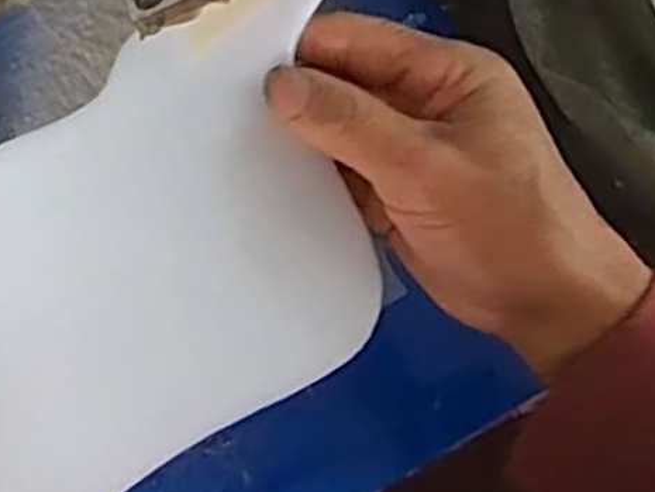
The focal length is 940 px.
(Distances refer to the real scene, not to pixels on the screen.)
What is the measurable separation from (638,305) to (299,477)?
22.9 cm

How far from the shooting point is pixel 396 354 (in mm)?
496

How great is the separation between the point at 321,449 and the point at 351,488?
0.024 meters

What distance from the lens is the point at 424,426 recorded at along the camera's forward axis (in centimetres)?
49.3

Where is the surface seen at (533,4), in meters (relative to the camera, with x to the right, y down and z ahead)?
(0.086, -0.103, 0.413)

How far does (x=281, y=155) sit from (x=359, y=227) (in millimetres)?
37

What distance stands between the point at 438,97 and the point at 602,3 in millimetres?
137

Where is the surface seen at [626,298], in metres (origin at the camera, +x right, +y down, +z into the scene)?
(0.091, 0.016, 0.308)

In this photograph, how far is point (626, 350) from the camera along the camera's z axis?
1.018ft

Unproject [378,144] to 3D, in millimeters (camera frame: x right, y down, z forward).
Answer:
(16, -33, 308)

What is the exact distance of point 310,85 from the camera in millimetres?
319

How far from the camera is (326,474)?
48.5cm

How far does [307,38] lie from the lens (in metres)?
0.329

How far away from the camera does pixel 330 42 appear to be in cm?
32.9

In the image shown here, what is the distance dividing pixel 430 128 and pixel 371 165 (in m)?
0.022

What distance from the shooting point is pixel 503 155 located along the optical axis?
0.995 ft

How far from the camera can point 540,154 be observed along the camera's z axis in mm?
310

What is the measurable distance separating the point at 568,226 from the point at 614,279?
0.022m
